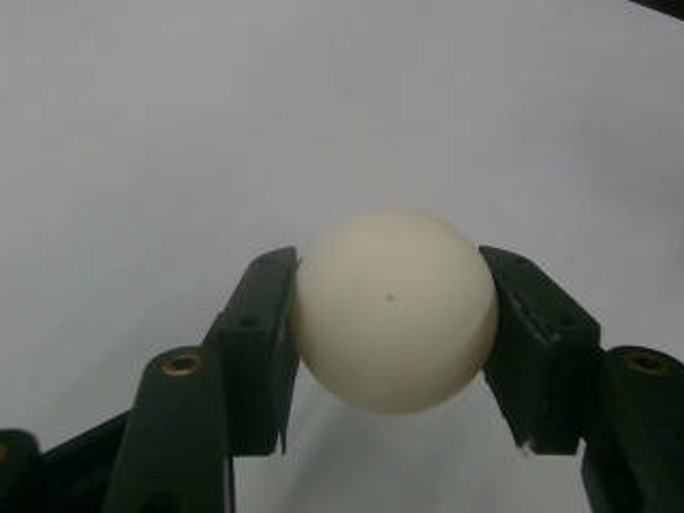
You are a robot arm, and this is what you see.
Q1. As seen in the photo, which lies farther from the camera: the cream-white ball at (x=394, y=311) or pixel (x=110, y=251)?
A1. Pixel (x=110, y=251) is deeper.

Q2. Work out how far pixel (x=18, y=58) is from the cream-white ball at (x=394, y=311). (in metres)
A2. 0.245 metres or so.

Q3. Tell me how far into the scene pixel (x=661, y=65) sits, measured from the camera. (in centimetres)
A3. About 28.6 centimetres from the camera.

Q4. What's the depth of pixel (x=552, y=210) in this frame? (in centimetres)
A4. I'd estimate 20.5 centimetres.

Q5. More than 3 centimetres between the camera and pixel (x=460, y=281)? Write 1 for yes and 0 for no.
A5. 1

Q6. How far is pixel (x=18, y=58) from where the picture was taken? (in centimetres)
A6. It's about 21.9 centimetres away.

